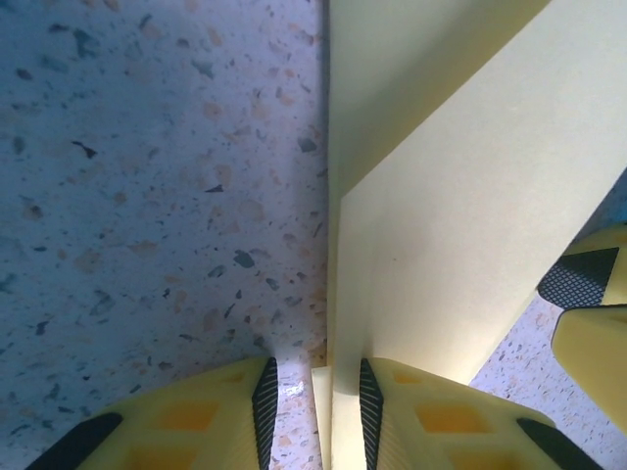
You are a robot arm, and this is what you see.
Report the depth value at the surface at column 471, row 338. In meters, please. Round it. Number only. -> 0.13
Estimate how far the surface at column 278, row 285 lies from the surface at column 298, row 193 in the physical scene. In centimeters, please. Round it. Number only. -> 2
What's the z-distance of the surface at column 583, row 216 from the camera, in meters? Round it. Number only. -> 0.13
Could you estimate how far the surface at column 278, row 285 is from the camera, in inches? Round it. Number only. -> 3
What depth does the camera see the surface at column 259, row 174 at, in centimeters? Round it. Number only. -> 7
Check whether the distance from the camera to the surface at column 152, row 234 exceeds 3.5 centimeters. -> yes
